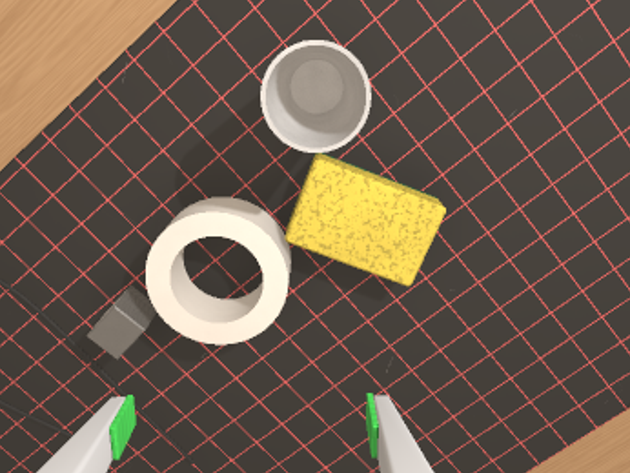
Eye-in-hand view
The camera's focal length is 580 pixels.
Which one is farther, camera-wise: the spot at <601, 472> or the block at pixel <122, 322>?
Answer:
The spot at <601, 472>
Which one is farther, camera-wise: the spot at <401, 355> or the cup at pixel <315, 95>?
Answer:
The spot at <401, 355>
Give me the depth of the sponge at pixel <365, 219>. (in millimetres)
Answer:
463 mm
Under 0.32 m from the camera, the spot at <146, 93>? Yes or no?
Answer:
No
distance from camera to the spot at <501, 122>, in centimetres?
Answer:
47.5 cm
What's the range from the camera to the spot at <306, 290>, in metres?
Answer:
0.522 m
